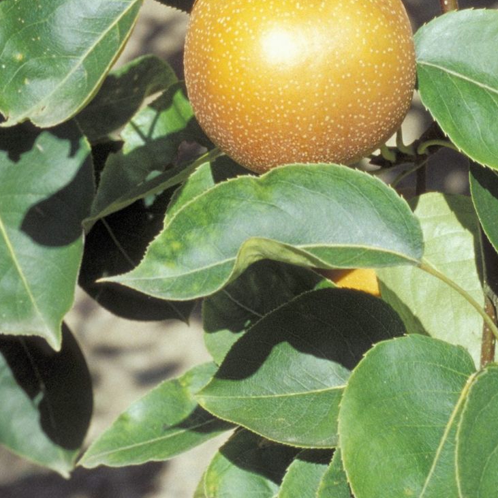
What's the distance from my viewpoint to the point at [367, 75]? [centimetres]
Somewhere near 59.5 centimetres.
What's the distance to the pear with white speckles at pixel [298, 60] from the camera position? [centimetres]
It's about 58.8 centimetres away.
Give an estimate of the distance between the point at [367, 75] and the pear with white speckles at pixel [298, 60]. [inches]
Estimated: 0.9 inches.
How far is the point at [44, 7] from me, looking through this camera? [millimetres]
Depth: 609 millimetres.
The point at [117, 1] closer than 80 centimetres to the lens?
Yes
